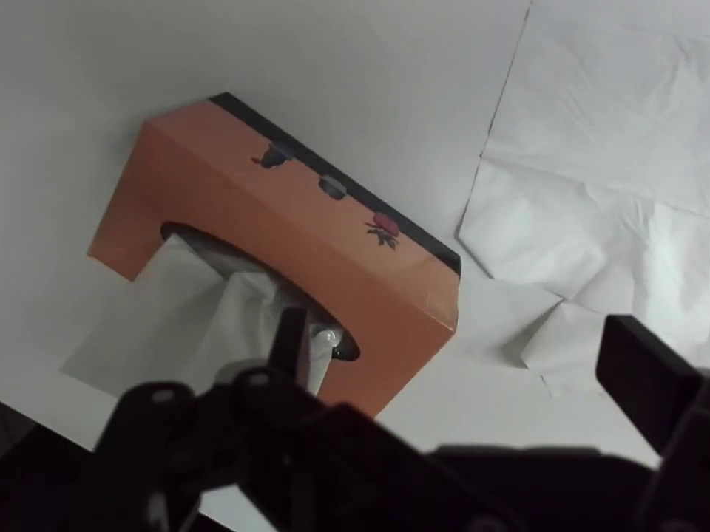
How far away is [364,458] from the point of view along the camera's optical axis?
8.4 centimetres

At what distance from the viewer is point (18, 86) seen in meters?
0.472

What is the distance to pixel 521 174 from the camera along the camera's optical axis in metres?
0.421

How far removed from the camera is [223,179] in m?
0.328

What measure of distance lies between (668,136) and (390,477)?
399mm

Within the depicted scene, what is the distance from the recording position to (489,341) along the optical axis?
491mm

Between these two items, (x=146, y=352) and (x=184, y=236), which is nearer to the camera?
(x=146, y=352)

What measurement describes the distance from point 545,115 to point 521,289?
0.145m

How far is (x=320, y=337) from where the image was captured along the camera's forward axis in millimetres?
350

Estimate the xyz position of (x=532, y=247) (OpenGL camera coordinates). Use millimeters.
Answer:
(145, 15, -442)

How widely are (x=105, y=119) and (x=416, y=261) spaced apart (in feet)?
0.980

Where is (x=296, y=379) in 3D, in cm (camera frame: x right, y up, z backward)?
(-1.4, -2.7, -13.0)

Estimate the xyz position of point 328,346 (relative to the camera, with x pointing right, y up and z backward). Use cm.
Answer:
(-1.7, -5.3, -35.5)

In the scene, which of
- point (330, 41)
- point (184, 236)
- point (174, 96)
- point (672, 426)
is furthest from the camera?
point (174, 96)

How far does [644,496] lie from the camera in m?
0.075

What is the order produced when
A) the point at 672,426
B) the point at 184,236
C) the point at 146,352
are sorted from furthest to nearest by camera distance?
the point at 184,236 → the point at 146,352 → the point at 672,426

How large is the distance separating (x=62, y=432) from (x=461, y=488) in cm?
72.0

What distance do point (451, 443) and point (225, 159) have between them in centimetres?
37.1

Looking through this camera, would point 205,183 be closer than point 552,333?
Yes

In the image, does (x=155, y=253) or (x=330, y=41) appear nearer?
(x=155, y=253)

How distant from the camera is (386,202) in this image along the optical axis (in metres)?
0.451

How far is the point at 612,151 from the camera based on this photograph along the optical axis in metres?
0.401

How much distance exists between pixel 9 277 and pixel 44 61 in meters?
0.239
